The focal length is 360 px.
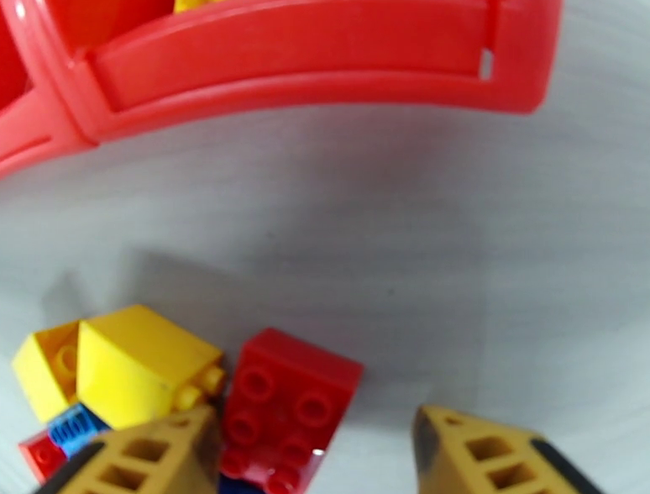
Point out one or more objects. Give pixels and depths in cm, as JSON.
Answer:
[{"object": "yellow sloped brick", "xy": [142, 358], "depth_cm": 8.5}, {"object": "containers", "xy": [324, 60], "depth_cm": 6.3}, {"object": "red brick", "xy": [285, 405], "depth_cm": 8.8}]

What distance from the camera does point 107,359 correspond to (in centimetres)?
8.2

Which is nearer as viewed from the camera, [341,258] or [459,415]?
[459,415]

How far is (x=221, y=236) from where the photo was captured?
0.106 meters

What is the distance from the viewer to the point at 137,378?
0.269ft

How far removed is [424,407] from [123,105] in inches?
4.40

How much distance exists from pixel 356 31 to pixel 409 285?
0.067 meters

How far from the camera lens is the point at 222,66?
0.213 feet

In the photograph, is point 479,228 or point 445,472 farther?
point 479,228

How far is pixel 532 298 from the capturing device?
0.296 ft

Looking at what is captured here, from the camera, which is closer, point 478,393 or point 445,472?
point 445,472

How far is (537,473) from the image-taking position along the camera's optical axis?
0.158ft

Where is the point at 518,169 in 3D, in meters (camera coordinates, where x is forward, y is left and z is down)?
(0.089, -0.057, -0.023)

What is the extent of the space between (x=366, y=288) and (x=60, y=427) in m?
0.154

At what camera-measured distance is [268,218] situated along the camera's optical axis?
4.07 inches

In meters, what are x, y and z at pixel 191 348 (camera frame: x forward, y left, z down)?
(0.102, 0.042, 0.032)

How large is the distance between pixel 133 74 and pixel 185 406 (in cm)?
8.8

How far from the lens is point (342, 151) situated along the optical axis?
9.8cm
